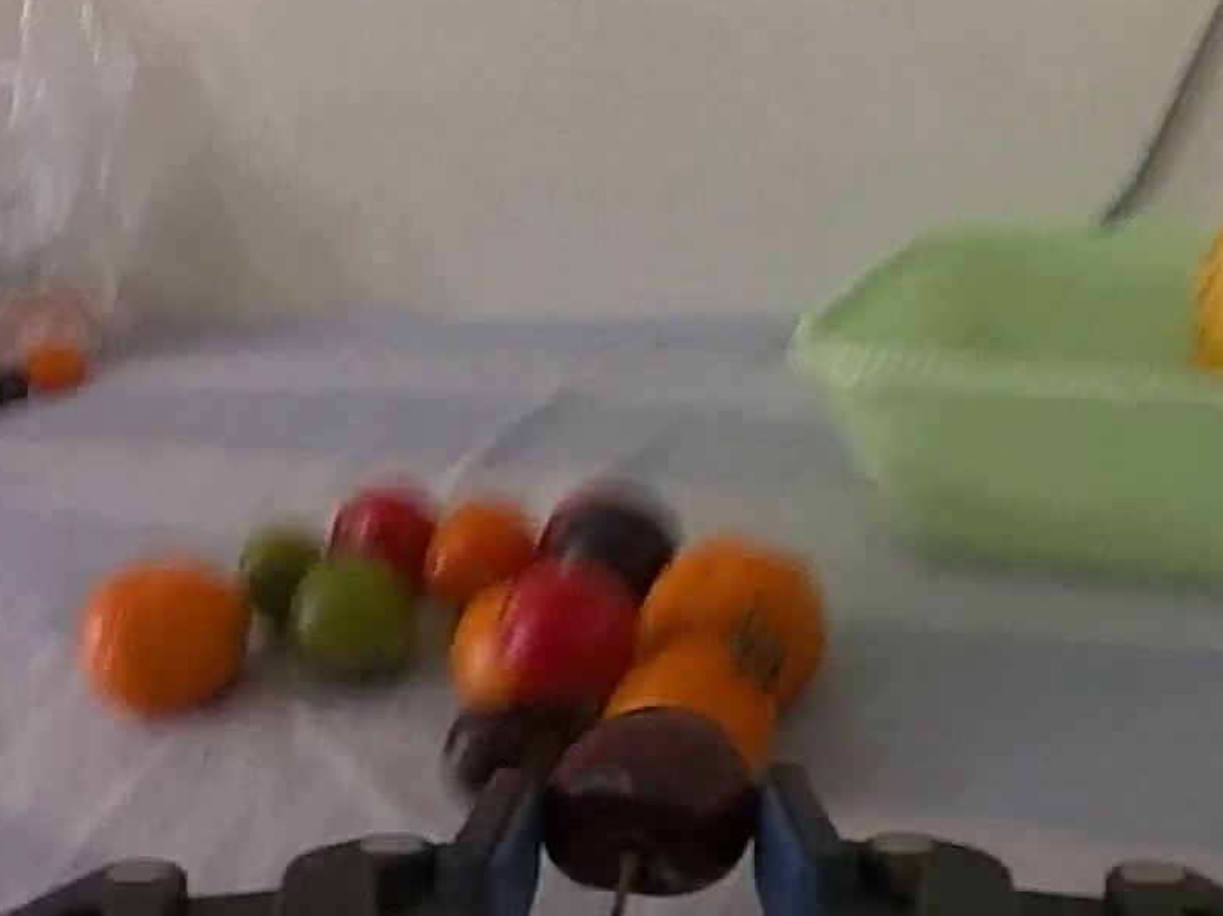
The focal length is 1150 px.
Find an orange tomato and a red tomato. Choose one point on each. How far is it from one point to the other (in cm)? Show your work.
Orange tomato: pixel (732, 588), depth ≈ 22.0 cm
Red tomato: pixel (570, 624), depth ≈ 20.7 cm
Difference across the image ≈ 3.1 cm
Depth difference = 22.0 − 20.7 = 1.3 cm
Straight-line distance = √(difference across the image² + depth difference²) = √(3.1² + 1.3²) = 3.4 cm
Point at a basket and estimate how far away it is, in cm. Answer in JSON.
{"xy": [1006, 381], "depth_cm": 22.7}
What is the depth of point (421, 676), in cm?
26.0
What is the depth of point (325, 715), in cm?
25.1
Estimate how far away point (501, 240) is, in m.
0.54
